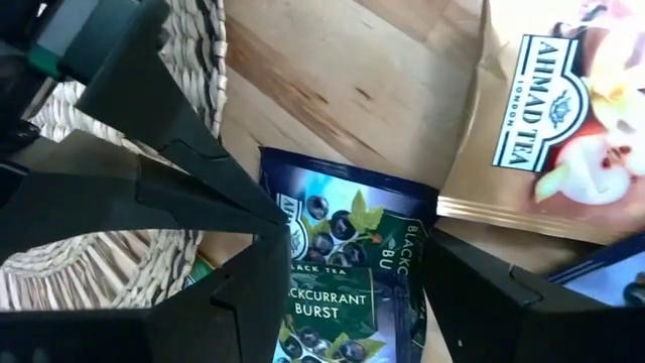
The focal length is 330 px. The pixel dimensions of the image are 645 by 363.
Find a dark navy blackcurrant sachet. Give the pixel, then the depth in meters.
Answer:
(347, 272), 0.110 meters

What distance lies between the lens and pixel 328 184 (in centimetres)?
11.1

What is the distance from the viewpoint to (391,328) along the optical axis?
0.11 meters

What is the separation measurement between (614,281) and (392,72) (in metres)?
0.08

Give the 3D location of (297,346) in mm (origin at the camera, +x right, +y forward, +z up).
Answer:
(-12, 118, -59)

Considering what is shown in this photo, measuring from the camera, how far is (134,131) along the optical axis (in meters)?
0.08

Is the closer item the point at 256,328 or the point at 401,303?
the point at 256,328

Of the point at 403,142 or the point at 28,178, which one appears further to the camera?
the point at 403,142

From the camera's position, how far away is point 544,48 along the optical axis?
0.266 feet

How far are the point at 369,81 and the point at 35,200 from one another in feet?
0.31

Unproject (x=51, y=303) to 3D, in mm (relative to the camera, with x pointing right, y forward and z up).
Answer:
(-179, 208, -77)

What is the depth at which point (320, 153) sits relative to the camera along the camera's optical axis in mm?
113

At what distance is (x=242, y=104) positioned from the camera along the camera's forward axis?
124 millimetres

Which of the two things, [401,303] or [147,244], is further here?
[147,244]

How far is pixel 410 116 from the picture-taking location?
0.10 metres

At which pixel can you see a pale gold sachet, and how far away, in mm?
(559, 120), 82 mm

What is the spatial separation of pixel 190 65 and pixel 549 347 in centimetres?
13.2

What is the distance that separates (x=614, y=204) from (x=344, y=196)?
0.07 metres

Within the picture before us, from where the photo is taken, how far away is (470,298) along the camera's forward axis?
0.07m
